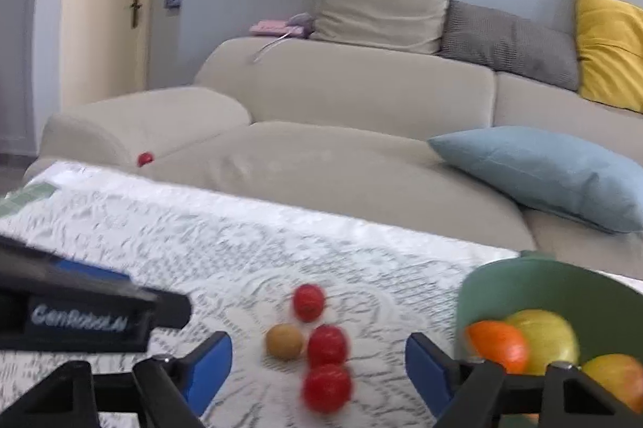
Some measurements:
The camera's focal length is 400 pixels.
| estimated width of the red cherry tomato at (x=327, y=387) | 3 cm |
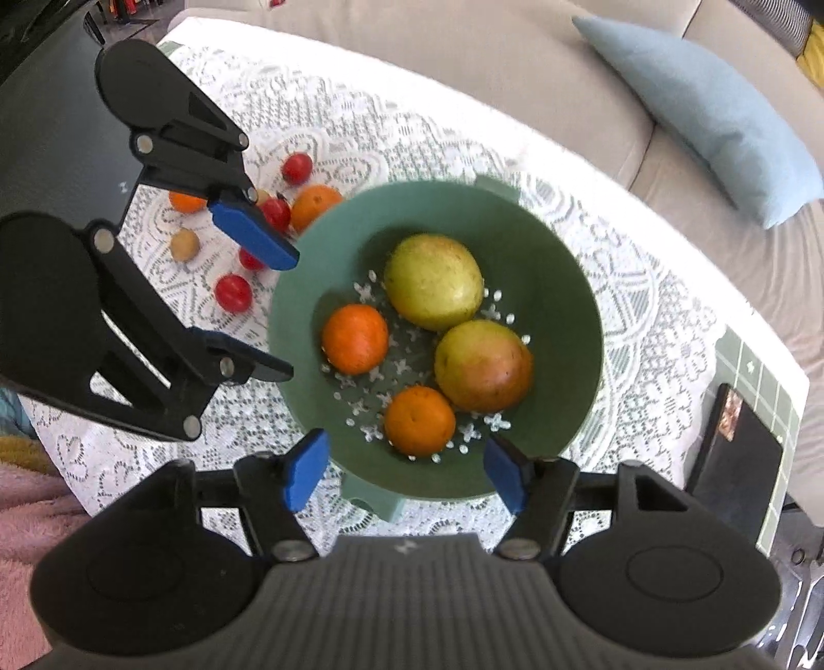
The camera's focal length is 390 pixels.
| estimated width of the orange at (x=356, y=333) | 4 cm |
